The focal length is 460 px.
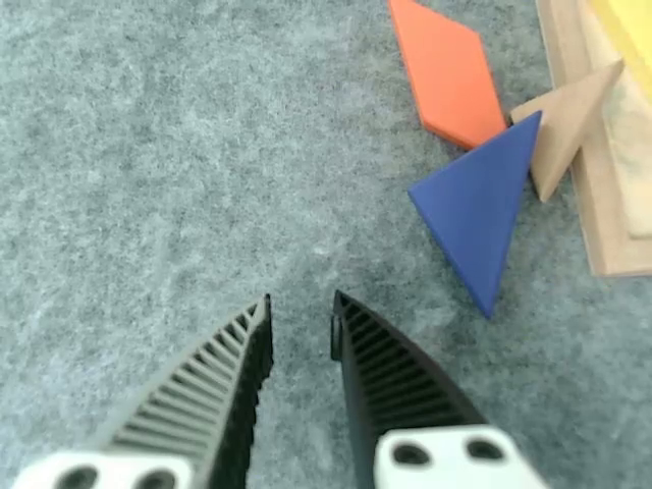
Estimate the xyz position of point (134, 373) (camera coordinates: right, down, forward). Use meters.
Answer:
(-0.061, 0.042, 0.149)

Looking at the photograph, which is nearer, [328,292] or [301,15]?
[328,292]

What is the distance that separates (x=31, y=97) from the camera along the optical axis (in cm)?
17.1

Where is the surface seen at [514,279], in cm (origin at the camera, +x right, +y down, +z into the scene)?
(6.2, 1.2, 15.0)

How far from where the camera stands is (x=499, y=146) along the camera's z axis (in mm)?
144

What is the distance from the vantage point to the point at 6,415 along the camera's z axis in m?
0.15

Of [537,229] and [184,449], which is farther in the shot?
[537,229]

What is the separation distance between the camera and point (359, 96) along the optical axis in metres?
0.17

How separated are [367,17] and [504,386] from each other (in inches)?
5.48

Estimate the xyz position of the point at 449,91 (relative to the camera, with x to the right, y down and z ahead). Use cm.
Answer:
(4.2, -5.1, 15.6)

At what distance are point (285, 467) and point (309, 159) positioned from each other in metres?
0.10

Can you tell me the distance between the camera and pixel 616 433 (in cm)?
13.9

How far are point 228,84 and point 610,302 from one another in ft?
0.49

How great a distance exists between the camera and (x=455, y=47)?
15.6 cm

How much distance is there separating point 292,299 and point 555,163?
0.10m

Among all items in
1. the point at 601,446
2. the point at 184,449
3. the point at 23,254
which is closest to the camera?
the point at 184,449

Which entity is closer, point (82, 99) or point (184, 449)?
point (184, 449)

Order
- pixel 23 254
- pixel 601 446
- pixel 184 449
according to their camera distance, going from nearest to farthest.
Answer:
1. pixel 184 449
2. pixel 601 446
3. pixel 23 254

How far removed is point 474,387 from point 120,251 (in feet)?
0.41

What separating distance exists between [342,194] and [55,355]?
0.357 ft

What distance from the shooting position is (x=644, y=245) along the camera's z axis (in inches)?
5.59

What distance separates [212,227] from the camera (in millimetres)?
159

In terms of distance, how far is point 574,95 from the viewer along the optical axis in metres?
0.14
